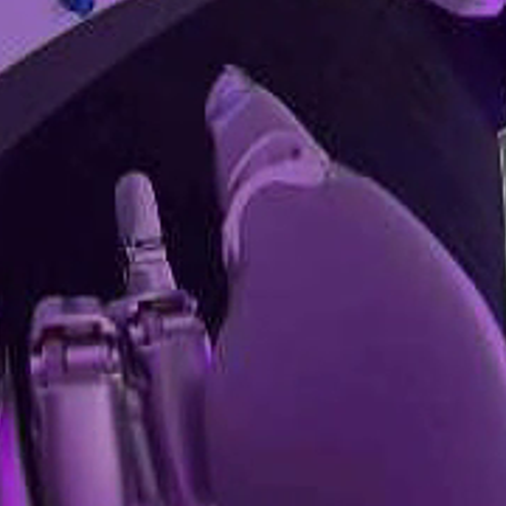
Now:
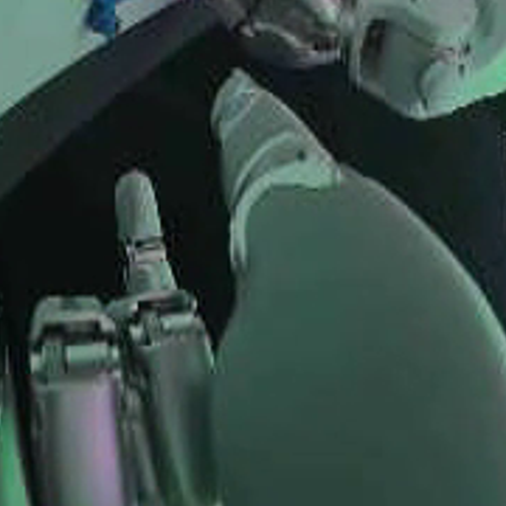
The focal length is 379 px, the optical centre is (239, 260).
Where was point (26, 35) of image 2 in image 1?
[0, 10]
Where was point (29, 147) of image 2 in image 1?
[7, 124]
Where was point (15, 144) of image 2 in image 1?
out of view
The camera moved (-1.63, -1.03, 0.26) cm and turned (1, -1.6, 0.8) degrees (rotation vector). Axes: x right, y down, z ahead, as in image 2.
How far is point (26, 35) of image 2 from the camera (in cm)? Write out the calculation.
Same point in image 1: (0, 10)
Lens distortion: too large to triangulate
Depth ≈ 19.2 cm
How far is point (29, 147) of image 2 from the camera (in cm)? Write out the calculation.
Same point in image 1: (7, 124)
Lens distortion: too large to triangulate
Depth ≈ 30.9 cm
